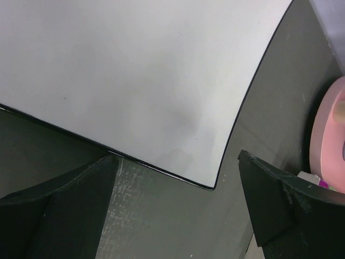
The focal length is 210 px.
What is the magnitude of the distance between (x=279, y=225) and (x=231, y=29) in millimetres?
152

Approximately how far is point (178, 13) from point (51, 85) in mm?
99

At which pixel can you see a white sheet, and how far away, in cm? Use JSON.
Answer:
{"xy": [135, 75], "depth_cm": 14.2}

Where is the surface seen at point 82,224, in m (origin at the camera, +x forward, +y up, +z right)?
(0.098, -0.044, -0.043)

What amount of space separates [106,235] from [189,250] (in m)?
0.094

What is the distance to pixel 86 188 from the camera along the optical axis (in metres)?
0.102

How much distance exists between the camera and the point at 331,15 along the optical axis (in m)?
0.281

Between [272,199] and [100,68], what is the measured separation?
0.119m

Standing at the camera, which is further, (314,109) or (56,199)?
(314,109)

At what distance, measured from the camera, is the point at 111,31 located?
13.0 centimetres

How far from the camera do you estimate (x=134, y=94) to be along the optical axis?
14.3 cm

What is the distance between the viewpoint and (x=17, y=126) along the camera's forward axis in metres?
0.118

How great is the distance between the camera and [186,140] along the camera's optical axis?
170 mm

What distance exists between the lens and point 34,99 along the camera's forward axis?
0.378 ft

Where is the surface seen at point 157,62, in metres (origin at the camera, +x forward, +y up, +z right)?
(0.148, 0.048, -0.012)

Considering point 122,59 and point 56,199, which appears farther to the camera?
point 122,59

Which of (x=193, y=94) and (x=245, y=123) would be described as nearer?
(x=193, y=94)

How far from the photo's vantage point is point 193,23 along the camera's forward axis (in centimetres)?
15.8
